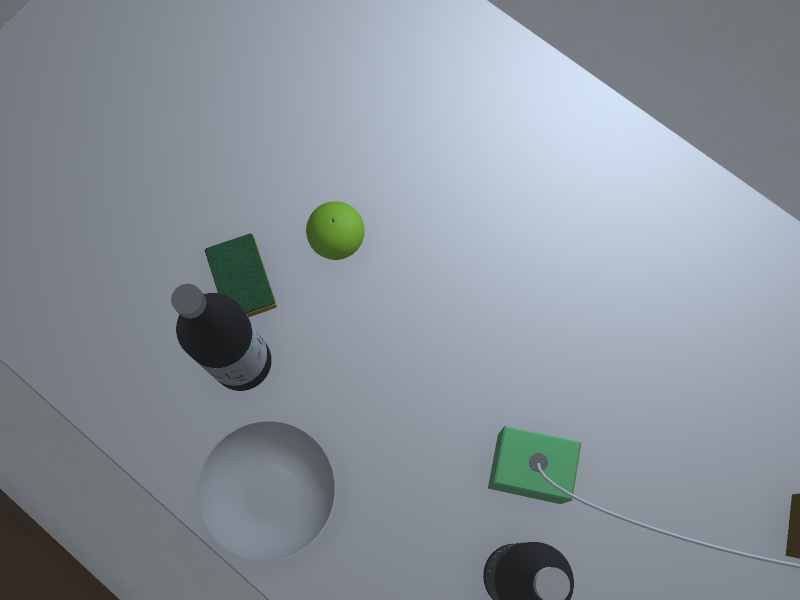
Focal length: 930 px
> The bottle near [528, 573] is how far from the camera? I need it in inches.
around 34.6 in
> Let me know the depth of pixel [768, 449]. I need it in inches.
around 45.0 in
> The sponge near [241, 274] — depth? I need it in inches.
around 46.5 in
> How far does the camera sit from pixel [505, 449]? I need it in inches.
around 41.7 in
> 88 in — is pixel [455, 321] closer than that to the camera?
yes
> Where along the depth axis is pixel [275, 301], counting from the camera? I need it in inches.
around 46.8 in
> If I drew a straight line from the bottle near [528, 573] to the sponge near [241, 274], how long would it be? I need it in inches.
around 20.8 in
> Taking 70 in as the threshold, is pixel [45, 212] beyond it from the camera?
no
